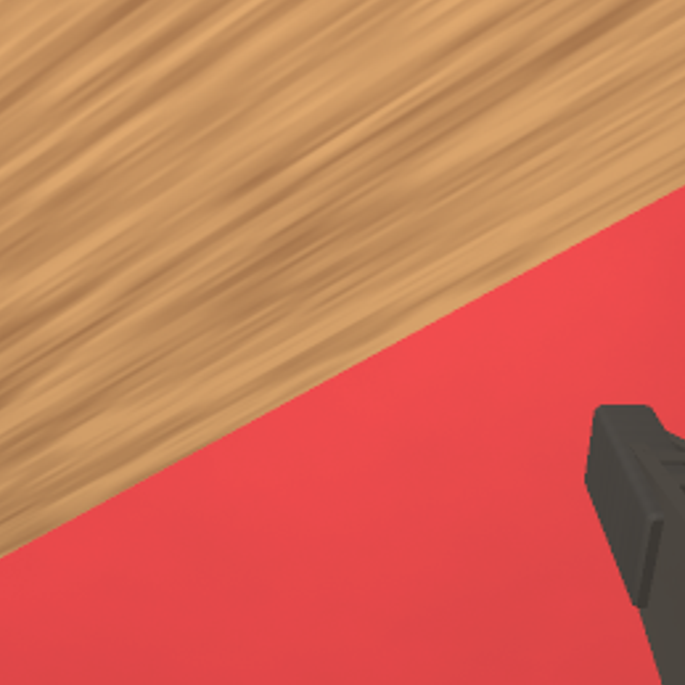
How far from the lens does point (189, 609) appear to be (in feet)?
0.708

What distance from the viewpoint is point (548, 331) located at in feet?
0.579

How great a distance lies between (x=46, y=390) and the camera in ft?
0.608

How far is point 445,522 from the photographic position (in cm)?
20.1

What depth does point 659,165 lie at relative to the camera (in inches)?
6.23

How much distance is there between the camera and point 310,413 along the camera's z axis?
0.188m
